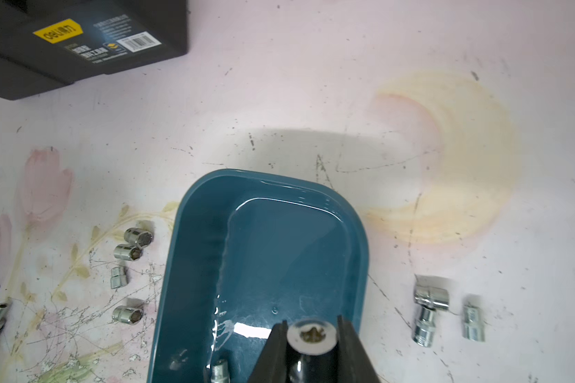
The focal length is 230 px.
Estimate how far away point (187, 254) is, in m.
0.210
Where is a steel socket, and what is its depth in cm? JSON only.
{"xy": [312, 336], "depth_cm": 8.1}
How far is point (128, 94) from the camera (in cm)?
31.1
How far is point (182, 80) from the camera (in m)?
0.289
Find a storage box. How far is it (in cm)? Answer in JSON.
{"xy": [195, 251], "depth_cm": 21.8}
